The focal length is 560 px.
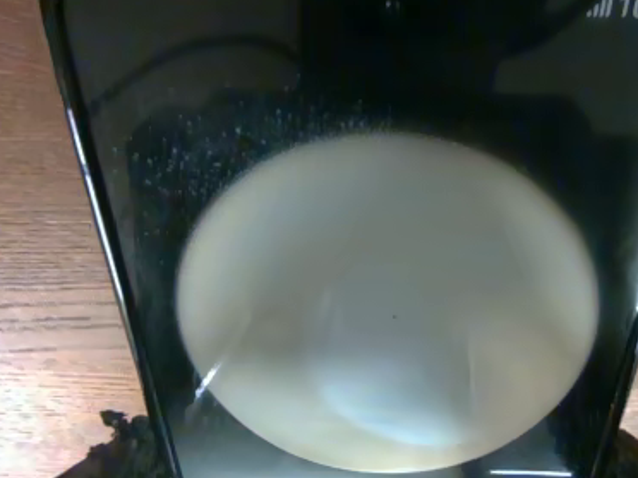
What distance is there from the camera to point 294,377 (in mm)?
78

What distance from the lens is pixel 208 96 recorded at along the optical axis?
0.211 feet

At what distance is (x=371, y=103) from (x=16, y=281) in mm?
217

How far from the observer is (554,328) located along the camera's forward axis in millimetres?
69

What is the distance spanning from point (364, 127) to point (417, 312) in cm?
2.5

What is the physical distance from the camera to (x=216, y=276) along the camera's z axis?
73 mm

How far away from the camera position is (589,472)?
0.267ft

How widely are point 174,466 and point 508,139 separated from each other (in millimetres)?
71

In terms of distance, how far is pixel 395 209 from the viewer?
66 millimetres

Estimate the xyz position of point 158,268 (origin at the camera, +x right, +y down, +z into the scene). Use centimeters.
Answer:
(-2.0, 0.4, 7.4)

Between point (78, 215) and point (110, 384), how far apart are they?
0.08m

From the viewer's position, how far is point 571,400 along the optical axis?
74 mm

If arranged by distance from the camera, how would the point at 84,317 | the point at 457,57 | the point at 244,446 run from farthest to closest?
the point at 84,317, the point at 244,446, the point at 457,57

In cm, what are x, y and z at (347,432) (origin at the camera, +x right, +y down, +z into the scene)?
(0.4, 2.8, 8.1)

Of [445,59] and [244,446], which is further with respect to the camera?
[244,446]

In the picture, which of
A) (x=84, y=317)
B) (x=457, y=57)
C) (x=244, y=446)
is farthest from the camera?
(x=84, y=317)

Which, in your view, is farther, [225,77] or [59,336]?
[59,336]

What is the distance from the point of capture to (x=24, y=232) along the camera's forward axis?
0.23 metres

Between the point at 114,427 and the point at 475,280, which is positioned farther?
the point at 114,427

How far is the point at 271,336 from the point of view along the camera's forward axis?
7.6 cm

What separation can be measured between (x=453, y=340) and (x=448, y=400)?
1.0 cm

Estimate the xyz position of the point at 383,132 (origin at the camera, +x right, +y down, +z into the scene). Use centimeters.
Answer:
(0.7, -1.2, 6.3)

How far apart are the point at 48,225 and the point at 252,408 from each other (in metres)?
0.17
